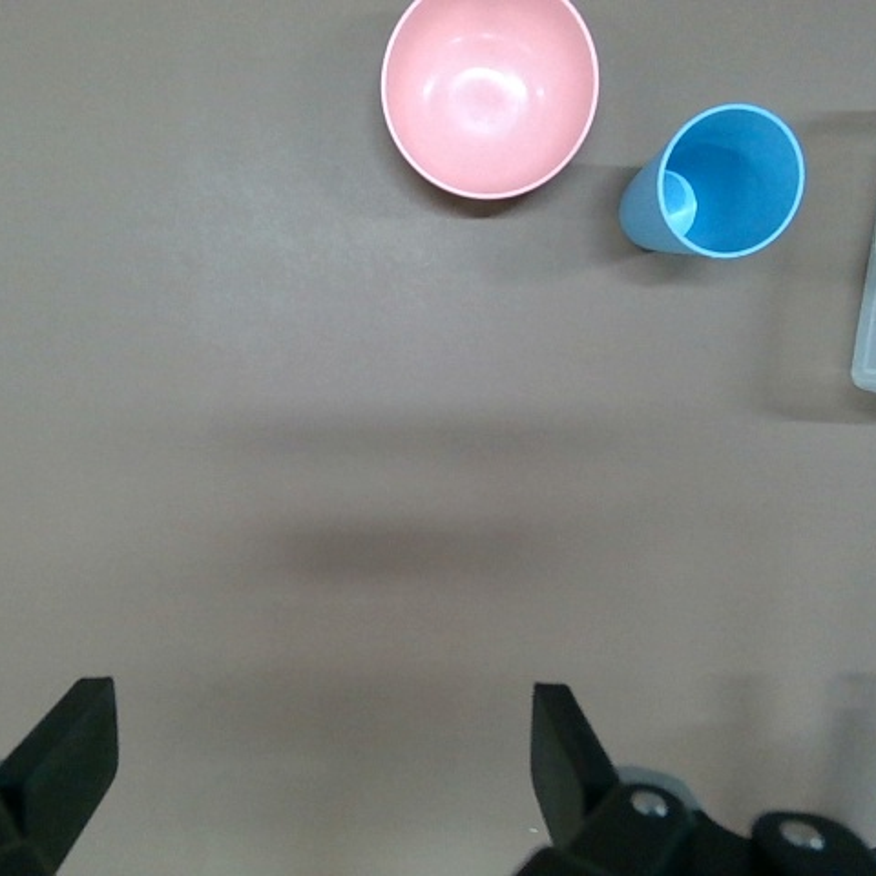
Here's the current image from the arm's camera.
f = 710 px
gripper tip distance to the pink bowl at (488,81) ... 43.5 centimeters
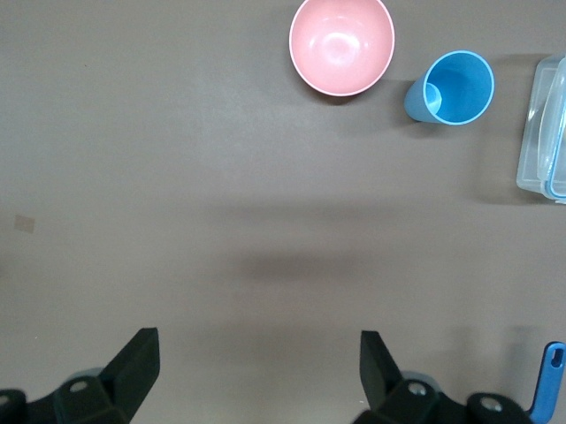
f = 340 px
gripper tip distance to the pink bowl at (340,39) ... 43.6 centimeters
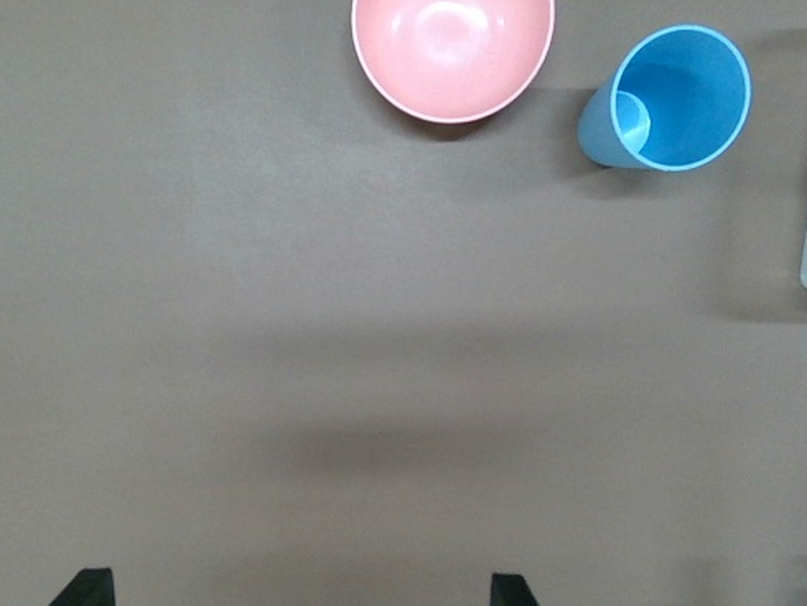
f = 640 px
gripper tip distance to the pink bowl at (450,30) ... 42.5 centimeters
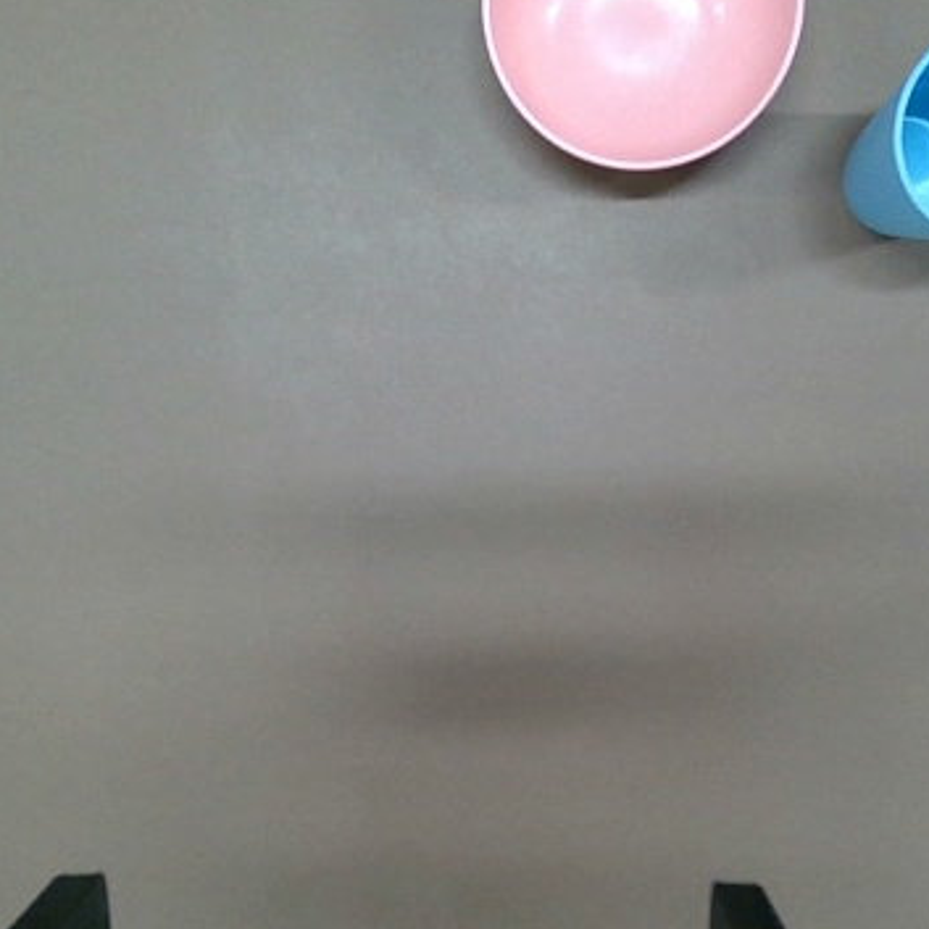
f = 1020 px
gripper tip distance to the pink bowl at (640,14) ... 42.7 centimeters
